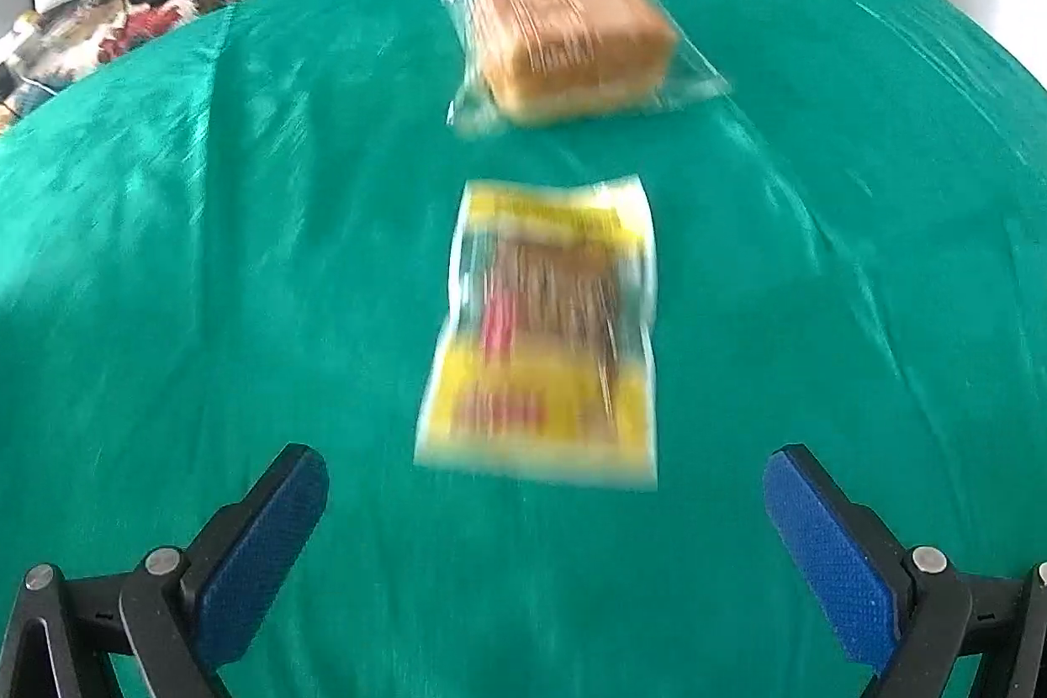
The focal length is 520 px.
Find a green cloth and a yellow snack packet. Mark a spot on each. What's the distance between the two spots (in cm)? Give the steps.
Green cloth: pixel (115, 267), depth ≈ 17.3 cm
Yellow snack packet: pixel (547, 331), depth ≈ 15.8 cm
Difference across the image ≈ 19.3 cm
Depth difference = 17.3 − 15.8 = 1.5 cm
Straight-line distance = √(difference across the image² + depth difference²) = √(19.3² + 1.5²) = 19.4 cm
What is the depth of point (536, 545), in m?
0.133
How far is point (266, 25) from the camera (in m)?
0.263
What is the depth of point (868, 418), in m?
0.153
